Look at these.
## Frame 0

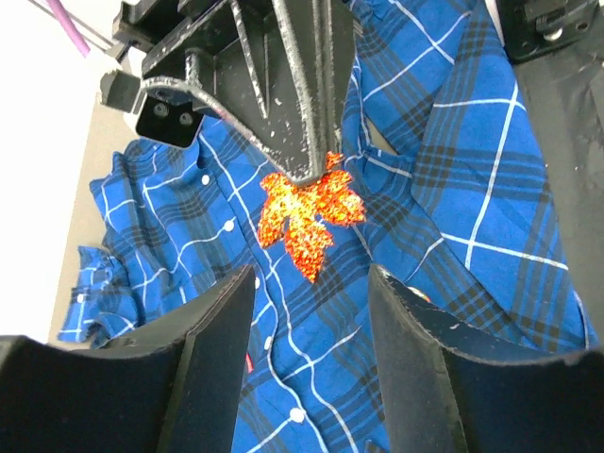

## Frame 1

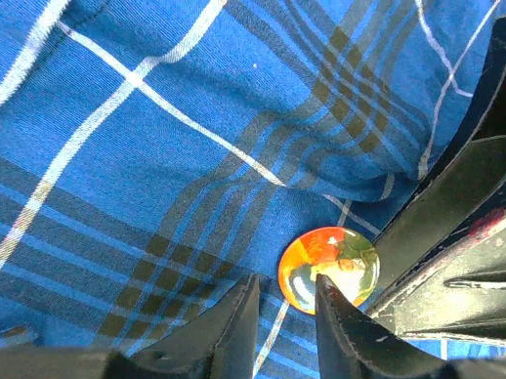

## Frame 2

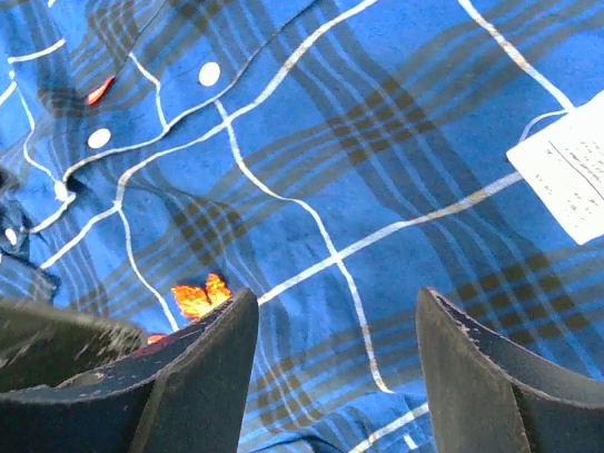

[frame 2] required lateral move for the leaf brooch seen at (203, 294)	left
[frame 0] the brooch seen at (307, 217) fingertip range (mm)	28
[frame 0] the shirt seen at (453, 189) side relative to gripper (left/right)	right
